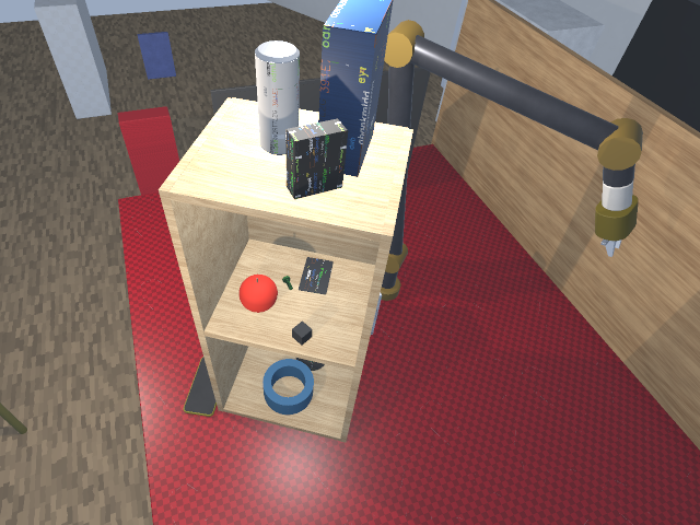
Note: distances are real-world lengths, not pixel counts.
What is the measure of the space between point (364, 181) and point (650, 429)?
966 millimetres

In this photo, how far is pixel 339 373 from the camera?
3.624 feet

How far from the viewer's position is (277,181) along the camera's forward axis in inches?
23.30

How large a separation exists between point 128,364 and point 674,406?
1.90 meters

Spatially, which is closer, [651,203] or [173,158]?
[651,203]

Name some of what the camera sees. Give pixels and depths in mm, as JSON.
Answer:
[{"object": "cube", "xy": [302, 333], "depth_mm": 777}, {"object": "card", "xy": [316, 276], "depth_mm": 894}, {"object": "box", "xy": [353, 71], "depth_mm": 509}]

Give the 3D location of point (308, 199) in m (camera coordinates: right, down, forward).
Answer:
(-0.052, -0.078, 0.573)

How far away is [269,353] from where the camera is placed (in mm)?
1120

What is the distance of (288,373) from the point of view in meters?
1.08

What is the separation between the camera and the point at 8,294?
2119 millimetres

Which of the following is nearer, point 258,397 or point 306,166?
point 306,166

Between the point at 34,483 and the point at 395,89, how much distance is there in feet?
5.92

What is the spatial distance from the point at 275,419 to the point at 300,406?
64mm

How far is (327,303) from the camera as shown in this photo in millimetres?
854

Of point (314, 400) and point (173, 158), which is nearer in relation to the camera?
point (314, 400)

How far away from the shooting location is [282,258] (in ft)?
3.01

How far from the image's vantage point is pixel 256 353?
1.12 m

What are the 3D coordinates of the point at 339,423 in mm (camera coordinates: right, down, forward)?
(-25, 355, 1023)
